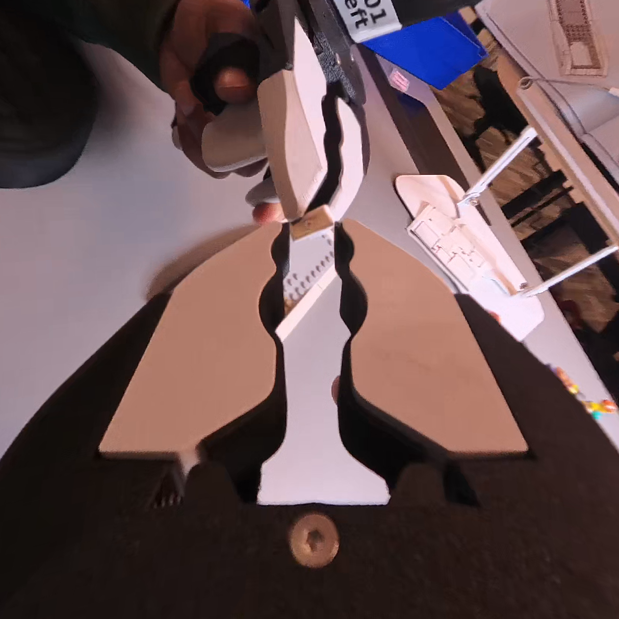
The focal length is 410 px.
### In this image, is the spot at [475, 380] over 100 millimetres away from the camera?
No

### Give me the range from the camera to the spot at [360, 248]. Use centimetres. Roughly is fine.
Around 11 centimetres

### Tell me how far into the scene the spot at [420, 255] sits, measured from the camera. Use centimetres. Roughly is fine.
Around 42 centimetres

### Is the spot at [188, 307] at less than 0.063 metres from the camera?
No

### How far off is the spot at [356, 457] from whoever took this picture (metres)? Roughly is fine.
Around 0.08 metres

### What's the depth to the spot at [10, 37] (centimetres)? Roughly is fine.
Around 22 centimetres

